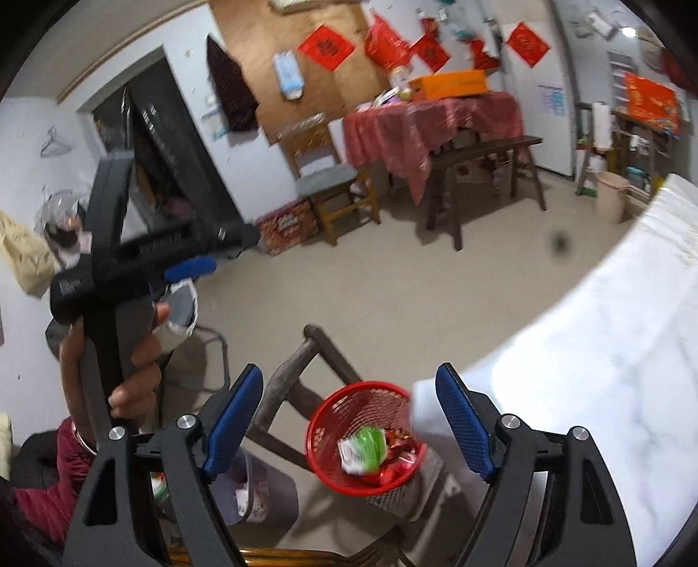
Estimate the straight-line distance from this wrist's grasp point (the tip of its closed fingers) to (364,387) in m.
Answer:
0.373

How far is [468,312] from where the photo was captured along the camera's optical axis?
3.454ft

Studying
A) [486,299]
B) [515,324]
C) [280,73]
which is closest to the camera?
[515,324]

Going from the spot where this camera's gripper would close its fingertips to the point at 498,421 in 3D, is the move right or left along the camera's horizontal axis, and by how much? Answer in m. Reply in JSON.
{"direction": "right", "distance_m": 0.045}

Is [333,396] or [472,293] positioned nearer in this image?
[333,396]

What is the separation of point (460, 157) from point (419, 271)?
641 mm

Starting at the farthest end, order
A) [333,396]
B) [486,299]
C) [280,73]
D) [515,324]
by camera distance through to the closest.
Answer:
[280,73] → [486,299] → [515,324] → [333,396]

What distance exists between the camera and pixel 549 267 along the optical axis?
1.061 metres

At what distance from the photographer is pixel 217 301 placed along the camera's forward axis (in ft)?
5.848

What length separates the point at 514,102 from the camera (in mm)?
1101

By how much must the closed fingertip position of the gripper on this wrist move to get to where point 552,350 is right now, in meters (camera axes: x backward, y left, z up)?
(-0.004, -0.127, 0.002)

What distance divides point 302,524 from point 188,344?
1.329 meters

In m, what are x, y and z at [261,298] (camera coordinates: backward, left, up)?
(-1.610, 0.562, -0.015)

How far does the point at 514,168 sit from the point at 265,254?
199.8 centimetres

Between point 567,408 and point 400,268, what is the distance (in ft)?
4.357

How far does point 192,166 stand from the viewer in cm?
159.3

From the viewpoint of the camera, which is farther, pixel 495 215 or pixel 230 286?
pixel 230 286

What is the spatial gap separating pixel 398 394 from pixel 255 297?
1.390 metres

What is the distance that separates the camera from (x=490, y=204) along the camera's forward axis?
63.21 inches

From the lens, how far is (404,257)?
1459 mm

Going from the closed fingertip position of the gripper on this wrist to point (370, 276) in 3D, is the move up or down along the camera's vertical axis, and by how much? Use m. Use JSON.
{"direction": "up", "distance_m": 0.145}

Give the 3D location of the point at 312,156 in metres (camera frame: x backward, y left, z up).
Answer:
(-1.793, 0.292, 1.039)

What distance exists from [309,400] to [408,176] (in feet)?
3.942

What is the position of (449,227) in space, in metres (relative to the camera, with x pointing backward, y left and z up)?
(-1.544, -0.605, 0.424)

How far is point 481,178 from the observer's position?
5.949 ft

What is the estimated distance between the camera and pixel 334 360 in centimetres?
53.8
